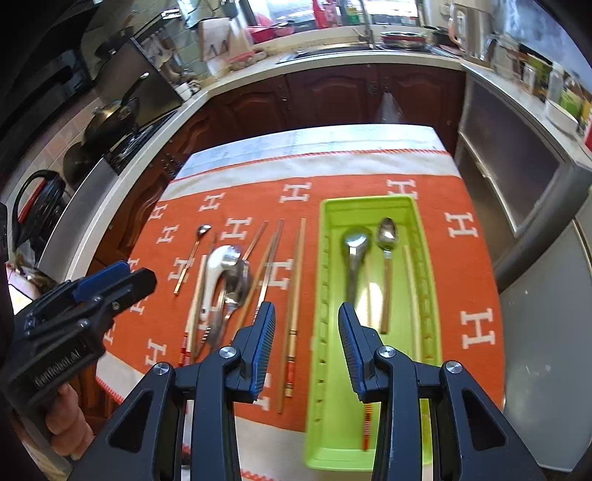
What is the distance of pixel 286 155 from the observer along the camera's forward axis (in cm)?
43.6

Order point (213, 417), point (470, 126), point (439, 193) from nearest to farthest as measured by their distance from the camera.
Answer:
point (213, 417)
point (439, 193)
point (470, 126)

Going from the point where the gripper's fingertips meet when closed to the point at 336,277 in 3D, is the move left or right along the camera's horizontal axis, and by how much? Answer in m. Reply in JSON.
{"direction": "right", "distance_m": 0.035}

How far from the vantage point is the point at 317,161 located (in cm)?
40.2

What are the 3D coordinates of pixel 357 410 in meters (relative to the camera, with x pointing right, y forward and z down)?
(0.052, 0.187, 0.160)

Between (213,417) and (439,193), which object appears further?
(439,193)

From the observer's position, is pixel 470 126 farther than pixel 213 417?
Yes

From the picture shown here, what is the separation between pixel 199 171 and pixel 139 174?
0.212 meters

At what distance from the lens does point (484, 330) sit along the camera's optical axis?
0.631 feet

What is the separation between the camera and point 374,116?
2.680 feet

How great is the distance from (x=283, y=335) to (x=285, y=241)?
5.24 inches

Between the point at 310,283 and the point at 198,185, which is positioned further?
the point at 198,185

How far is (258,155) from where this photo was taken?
0.468m

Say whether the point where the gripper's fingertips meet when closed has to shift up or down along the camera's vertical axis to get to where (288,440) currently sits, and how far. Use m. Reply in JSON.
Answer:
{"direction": "down", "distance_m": 0.165}

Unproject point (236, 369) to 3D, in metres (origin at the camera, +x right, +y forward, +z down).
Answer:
(-0.025, 0.071, 0.042)

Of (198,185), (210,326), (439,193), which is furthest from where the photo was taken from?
(198,185)

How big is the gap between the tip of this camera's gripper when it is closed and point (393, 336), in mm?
139

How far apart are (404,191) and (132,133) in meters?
0.984

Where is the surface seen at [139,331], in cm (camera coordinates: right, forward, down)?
(-28.6, 29.3, 13.5)

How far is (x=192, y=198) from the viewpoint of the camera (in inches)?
17.33

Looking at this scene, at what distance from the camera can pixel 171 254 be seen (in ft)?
1.200

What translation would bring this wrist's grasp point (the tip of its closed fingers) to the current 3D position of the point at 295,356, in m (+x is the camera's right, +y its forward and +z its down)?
(-0.013, 0.104, 0.078)

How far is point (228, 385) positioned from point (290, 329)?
0.623 ft

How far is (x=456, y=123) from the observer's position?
29.29 inches

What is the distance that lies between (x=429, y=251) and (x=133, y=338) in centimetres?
48.2

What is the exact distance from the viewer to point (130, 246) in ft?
1.644

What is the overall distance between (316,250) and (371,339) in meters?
0.219
